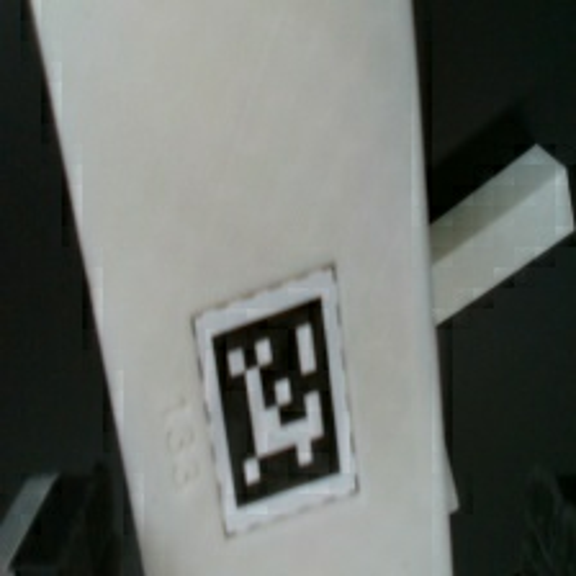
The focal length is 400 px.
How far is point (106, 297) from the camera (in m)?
0.068
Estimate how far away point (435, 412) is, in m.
0.073
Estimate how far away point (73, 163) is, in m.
0.065
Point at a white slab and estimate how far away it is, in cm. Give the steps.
Position in the image: (217, 153)
Edges: (94, 299), (428, 274)
Span in pixels = sqrt((428 - 94)^2 + (299 - 274)^2) = 335 px
Actual span: about 5.6 cm
Depth = focal length * actual span / span in pixels = 400 * 5.6 / 335 = 6.7 cm
